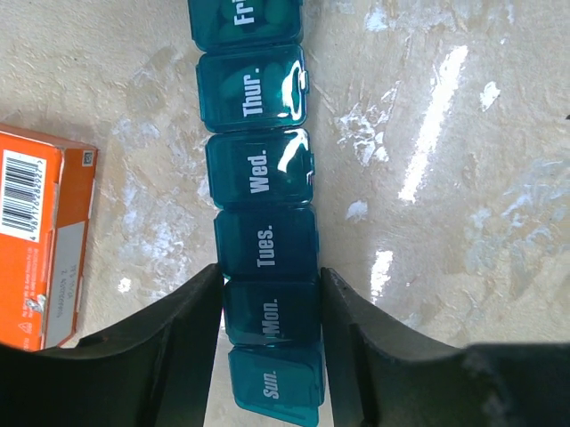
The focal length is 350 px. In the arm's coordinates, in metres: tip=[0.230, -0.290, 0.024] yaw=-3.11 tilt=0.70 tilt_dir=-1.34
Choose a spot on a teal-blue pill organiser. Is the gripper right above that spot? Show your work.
Teal-blue pill organiser: at (264, 169)
Spot straight below the gripper: (271, 273)
Offset right in the picture ≈ 0.000 m
Offset up in the picture ≈ 0.045 m
Picture right, in the arm's axes = (cos(yaw), sin(yaw)) = (cos(-3.11), sin(-3.11)) = (-1.000, -0.032)
Picture up, in the arm's axes = (-sin(yaw), cos(yaw)) = (0.032, -1.000)
Move = offset right × picture right + offset up × picture up = 0.000 × (-1.000, -0.032) + 0.045 × (0.032, -1.000) = (0.001, -0.045) m
Goal = tip + move = (0.230, -0.290) + (0.001, -0.045) = (0.231, -0.335) m
Length of the move = √(0.001² + (-0.045)²) = 0.045 m
Lined up (within 0.02 m)? 0.045 ≥ 0.02, so no
